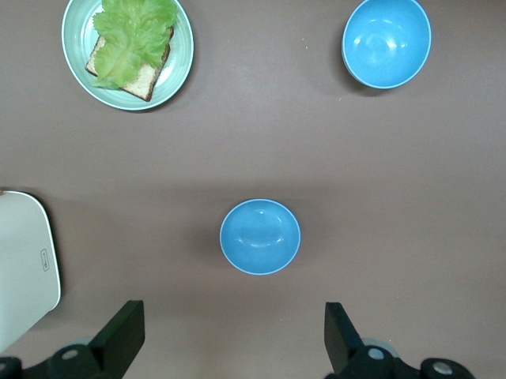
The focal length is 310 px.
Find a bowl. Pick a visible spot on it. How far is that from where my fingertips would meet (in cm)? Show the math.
Where the fingertips would meet: at (236, 308), depth: about 16.4 cm
Bowl: at (387, 35), depth: about 49.0 cm
Ahead = object depth - fingertip depth = 49.0 - 16.4 = 32.6 cm
Right of the fingertips: about 22.4 cm
Down from the fingertips: about -31.6 cm
Straight-line distance = sqrt(ahead^2 + right^2 + down^2) = sqrt(32.6^2 + 22.4^2 + (-31.6)^2) = 50.6 cm
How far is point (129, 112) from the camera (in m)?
0.511
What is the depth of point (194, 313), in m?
0.594
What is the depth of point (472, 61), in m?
0.508
